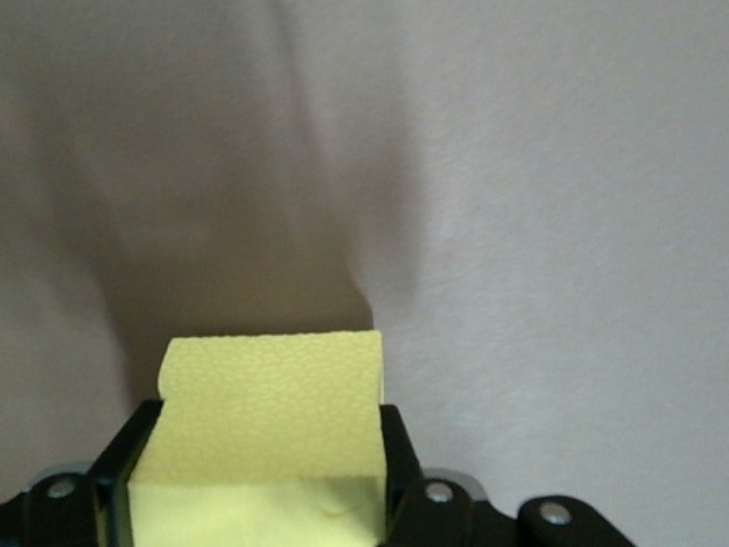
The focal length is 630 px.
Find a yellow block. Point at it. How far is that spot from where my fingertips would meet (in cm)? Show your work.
Where the fingertips would meet: pixel (269, 454), depth: about 16.4 cm
Yellow block: pixel (258, 481), depth: about 11.8 cm
Forward = object depth - fingertip depth = 11.8 - 16.4 = -4.6 cm
Right of the fingertips: about 0.1 cm
Down from the fingertips: about -1.3 cm
Total distance = sqrt(forward^2 + right^2 + down^2) = sqrt((-4.6)^2 + 0.1^2 + (-1.3)^2) = 4.8 cm
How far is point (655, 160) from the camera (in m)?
0.163
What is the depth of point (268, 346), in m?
0.166
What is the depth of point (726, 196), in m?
0.166
